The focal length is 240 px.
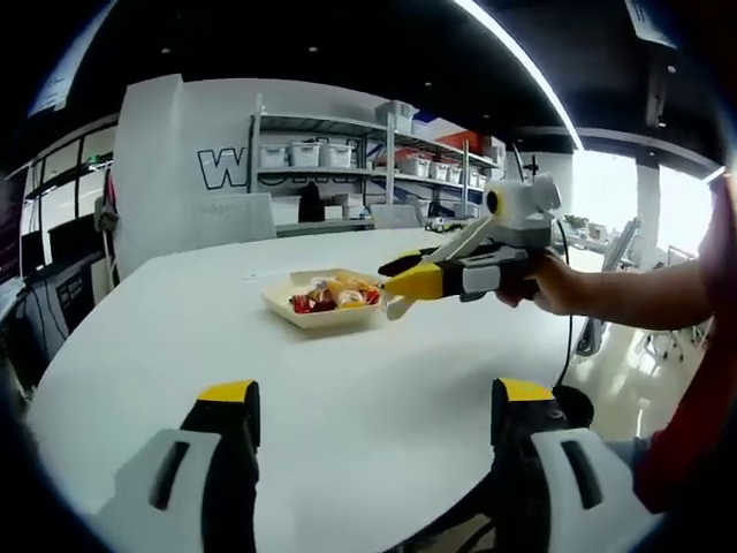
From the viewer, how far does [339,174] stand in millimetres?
2608

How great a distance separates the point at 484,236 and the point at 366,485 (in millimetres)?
236

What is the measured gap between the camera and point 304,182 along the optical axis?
2.716m

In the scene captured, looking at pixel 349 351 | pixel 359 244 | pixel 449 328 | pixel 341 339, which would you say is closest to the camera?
pixel 349 351

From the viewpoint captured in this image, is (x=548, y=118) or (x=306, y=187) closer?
(x=306, y=187)

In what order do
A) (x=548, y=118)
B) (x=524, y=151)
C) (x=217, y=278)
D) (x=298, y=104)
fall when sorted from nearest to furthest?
1. (x=217, y=278)
2. (x=298, y=104)
3. (x=548, y=118)
4. (x=524, y=151)

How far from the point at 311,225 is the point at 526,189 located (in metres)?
2.337

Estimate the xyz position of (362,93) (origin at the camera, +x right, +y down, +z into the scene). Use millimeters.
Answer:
(-161, -2649, 2809)

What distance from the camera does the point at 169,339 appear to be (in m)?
0.263

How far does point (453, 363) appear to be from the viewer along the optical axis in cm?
26.6

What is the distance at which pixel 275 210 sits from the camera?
2314 mm

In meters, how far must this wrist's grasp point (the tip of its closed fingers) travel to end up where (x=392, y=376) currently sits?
0.138

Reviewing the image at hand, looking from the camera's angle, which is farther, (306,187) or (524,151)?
(524,151)

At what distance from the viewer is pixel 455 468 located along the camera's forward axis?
0.133m

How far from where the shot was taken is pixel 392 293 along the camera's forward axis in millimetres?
204

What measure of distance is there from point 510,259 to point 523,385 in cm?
13.2

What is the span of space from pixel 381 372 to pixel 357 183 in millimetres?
3150

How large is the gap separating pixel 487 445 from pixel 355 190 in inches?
126.98

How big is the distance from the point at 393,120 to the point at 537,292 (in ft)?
9.788

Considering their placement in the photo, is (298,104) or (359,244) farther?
(298,104)

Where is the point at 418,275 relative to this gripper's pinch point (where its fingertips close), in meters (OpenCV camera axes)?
(0.040, -0.051, 0.074)

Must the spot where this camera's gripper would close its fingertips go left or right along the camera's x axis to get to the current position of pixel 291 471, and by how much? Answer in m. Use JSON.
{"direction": "left", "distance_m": 0.057}

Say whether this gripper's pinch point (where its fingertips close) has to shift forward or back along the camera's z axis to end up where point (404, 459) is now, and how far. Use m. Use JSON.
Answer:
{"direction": "forward", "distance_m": 0.023}

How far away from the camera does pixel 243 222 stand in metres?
1.169

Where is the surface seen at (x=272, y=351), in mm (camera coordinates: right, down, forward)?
(-127, 95, 277)

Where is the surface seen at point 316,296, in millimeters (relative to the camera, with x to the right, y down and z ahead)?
(-87, 31, 362)

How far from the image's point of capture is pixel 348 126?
2440 mm
